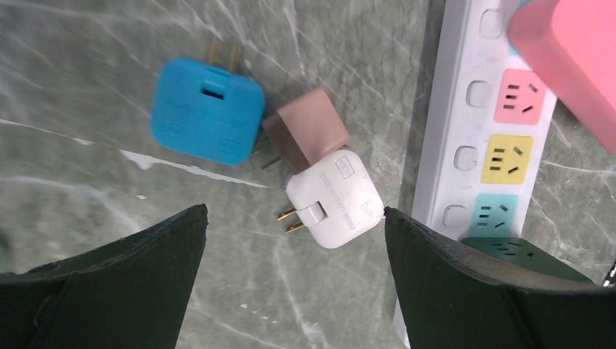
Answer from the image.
Question: Suppose the gripper picks items starting from the bottom of the frame and working up. Which of the white adapter at (332, 194) or the pink adapter at (561, 29) does it pick first?
Answer: the white adapter

Question: Scanning the photo from right to left, which object comes up first: the pink adapter at (561, 29) or the white adapter at (332, 194)?
Answer: the pink adapter

Question: A pointer held at the blue folding extension socket at (208, 107) should indicate the pink adapter at (561, 29). Which way in the image does it aim horizontally, left or right?
Answer: right

Question: A vertical line sweeps across the photo from right to left. Which does it reach last, the blue folding extension socket at (208, 107) or the white adapter at (332, 194)?
Answer: the blue folding extension socket

Question: If this picture were rotated 90 degrees clockwise, which of the pink adapter at (561, 29) or the white adapter at (332, 194) would be further left?
Answer: the white adapter

